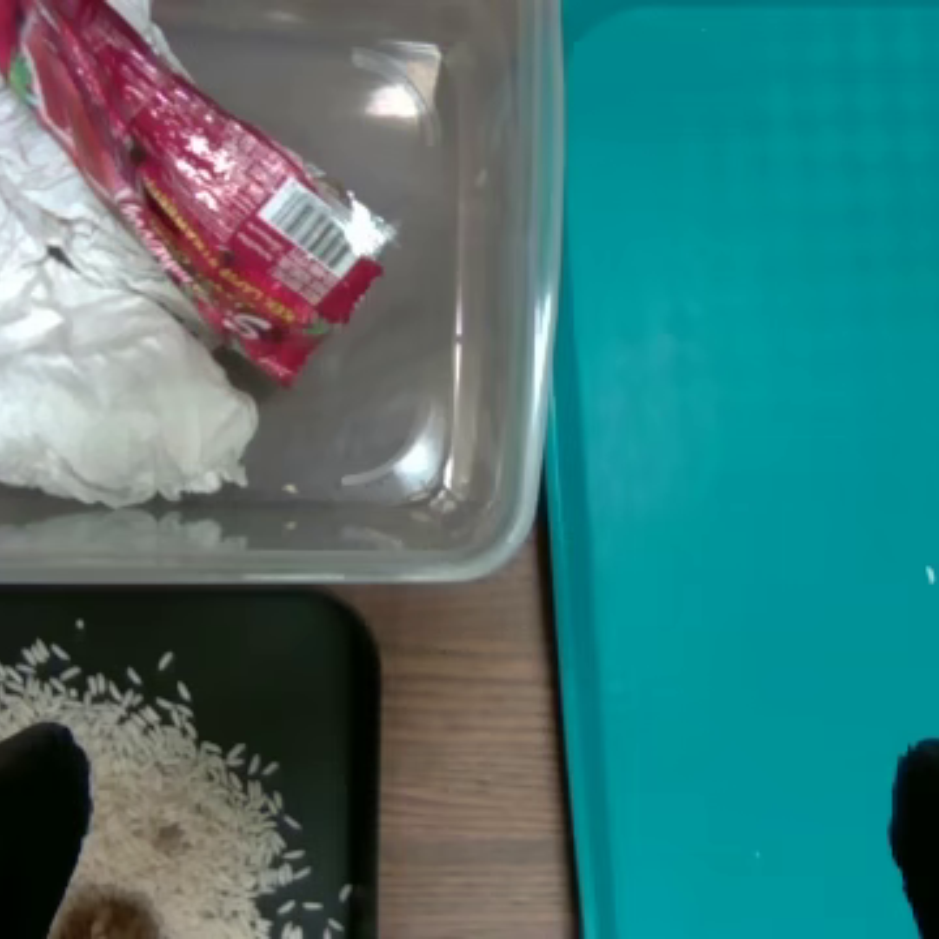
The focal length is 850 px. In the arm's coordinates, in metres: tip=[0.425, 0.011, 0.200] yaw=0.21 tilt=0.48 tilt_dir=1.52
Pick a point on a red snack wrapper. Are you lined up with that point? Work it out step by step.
Red snack wrapper: pixel (267, 243)
Going straight down, the gripper lands at: (411, 574)
Gap right in the image ≈ -0.048 m
Gap up in the image ≈ 0.106 m
Image right, in the arm's axes = (cos(yaw), sin(yaw)) = (cos(0.21), sin(0.21)) = (0.978, 0.208)
Image up, in the arm's axes = (-sin(yaw), cos(yaw)) = (-0.208, 0.978)
Move = gap right * image right + gap up * image up = -0.048 * (0.978, 0.208) + 0.106 * (-0.208, 0.978) = (-0.069, 0.094) m
New position = tip + move = (0.425, 0.011) + (-0.069, 0.094) = (0.356, 0.105) m
Distance to move = sqrt((-0.069)^2 + 0.094^2) = 0.117 m
Lined up (within 0.02 m)? 0.117 >= 0.02, so no
